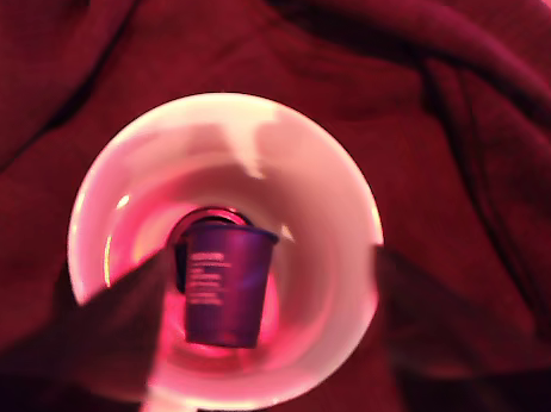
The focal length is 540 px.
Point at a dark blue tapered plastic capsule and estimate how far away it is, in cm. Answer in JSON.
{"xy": [222, 283], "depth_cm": 17.2}
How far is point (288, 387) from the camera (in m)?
0.130
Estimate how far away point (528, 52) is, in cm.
26.8
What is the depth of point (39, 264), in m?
0.198
